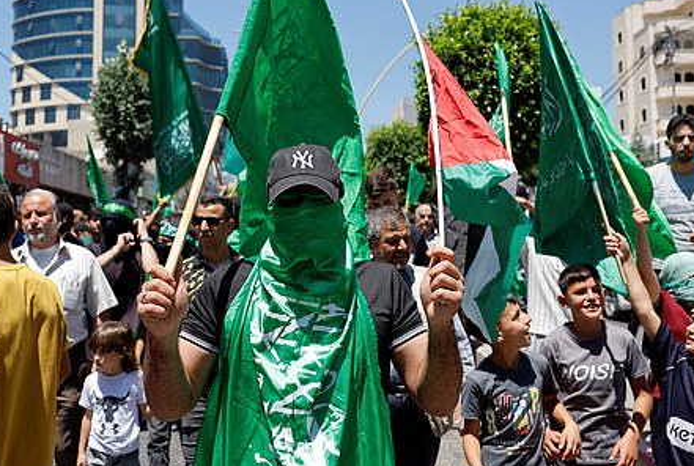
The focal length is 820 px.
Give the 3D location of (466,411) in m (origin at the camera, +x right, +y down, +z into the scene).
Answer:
(0.54, 0.81, 3.76)

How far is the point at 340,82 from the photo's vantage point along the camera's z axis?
122 inches

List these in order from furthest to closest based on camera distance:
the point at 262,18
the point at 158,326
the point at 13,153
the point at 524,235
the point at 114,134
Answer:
1. the point at 114,134
2. the point at 13,153
3. the point at 524,235
4. the point at 262,18
5. the point at 158,326

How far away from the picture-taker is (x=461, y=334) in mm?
4408

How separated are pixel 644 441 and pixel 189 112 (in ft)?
13.6

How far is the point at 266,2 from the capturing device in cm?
304

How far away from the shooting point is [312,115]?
3.12 metres

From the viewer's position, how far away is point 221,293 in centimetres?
269

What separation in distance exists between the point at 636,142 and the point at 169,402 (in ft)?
166

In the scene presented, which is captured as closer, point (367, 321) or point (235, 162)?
point (367, 321)

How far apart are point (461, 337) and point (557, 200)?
89 centimetres

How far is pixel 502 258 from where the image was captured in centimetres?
361

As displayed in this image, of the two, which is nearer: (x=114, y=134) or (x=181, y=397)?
(x=181, y=397)

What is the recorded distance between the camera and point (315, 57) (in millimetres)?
3142

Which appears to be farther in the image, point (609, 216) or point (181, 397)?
point (609, 216)

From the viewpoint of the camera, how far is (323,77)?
3116 millimetres

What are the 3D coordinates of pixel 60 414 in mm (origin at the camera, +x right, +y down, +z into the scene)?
(-1721, 1093, 4839)

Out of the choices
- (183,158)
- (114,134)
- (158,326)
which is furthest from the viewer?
(114,134)

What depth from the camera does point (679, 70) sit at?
197 ft

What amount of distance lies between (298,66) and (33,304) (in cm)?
149

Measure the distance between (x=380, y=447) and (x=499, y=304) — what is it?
1.18 metres

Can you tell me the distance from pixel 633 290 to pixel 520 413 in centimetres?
76

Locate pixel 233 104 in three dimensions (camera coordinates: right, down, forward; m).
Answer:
(-0.40, -0.45, 2.85)
